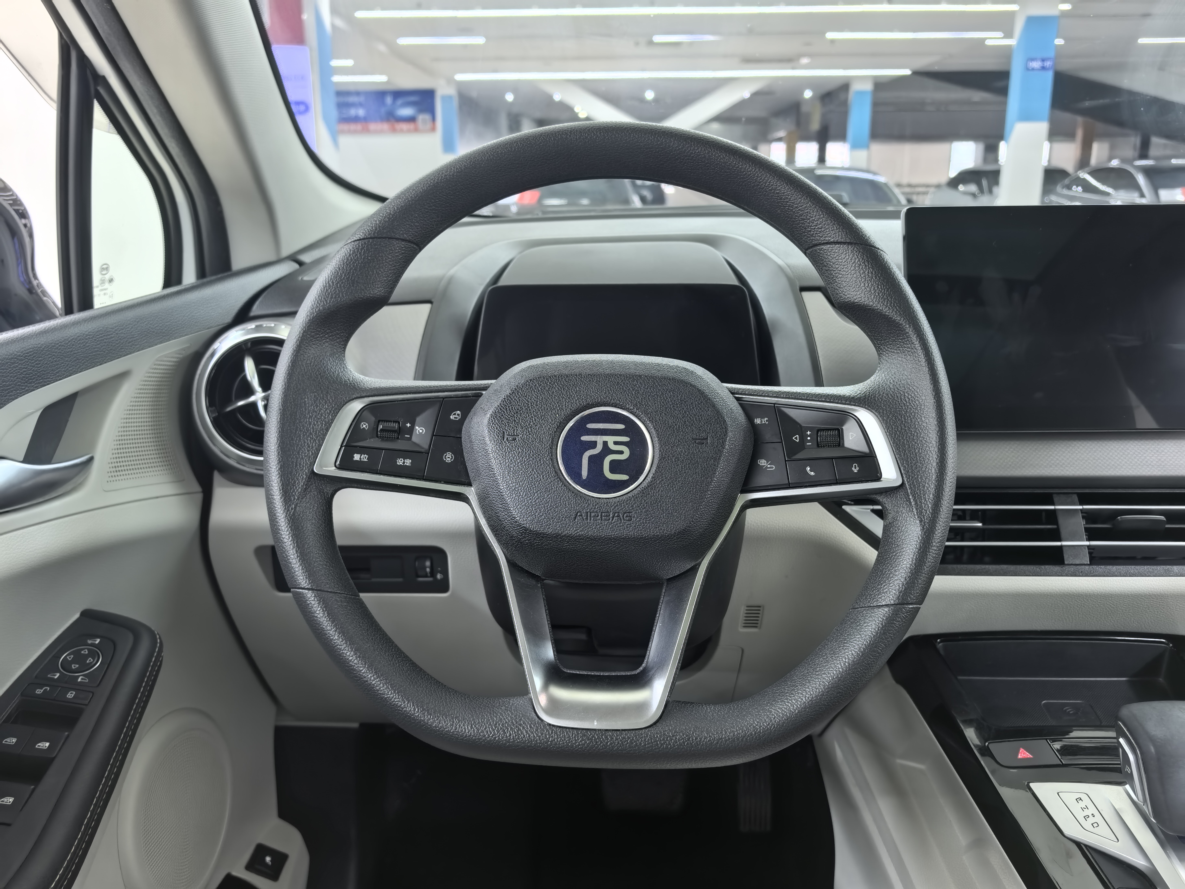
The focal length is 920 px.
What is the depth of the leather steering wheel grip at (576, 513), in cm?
53.5
